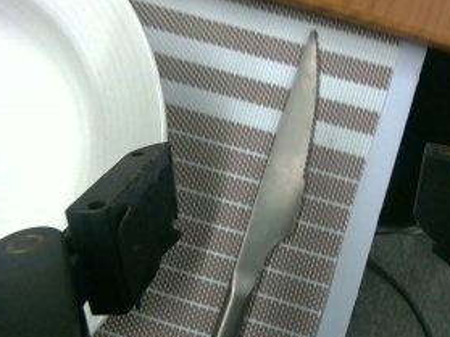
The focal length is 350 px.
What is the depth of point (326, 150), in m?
0.17
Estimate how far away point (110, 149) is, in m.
0.15
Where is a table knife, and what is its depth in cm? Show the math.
Pixel: (278, 186)
Edges: (255, 201), (298, 215)
Span in the image = sqrt((298 - 255)^2 + (215 - 201)^2) = 45 px
Real span: about 2.1 cm
Distance = focal length * real span / span in the image = 350 * 2.1 / 45 = 16.3 cm
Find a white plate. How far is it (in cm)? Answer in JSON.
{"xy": [28, 107], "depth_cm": 16.6}
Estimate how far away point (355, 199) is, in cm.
16.7
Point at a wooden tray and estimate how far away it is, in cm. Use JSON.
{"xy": [415, 16], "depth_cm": 16.4}
